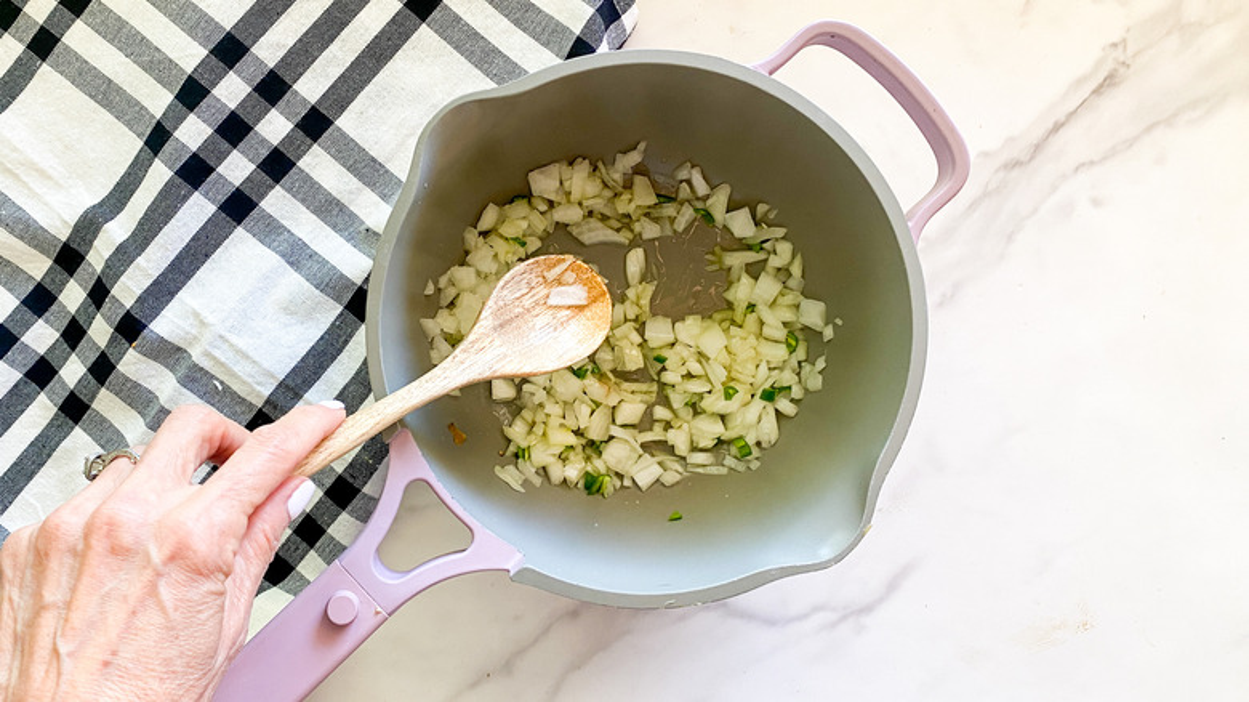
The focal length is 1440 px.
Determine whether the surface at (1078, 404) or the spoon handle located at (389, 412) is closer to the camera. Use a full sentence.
Of the two, the surface at (1078, 404) and the spoon handle located at (389, 412), the one nearest the camera is the spoon handle located at (389, 412).
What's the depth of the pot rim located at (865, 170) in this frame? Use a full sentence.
From the lens, the pot rim located at (865, 170) is about 0.684 m away.
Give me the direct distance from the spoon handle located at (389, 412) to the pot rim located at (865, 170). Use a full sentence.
The spoon handle located at (389, 412) and the pot rim located at (865, 170) sit about 0.250 m from each other.
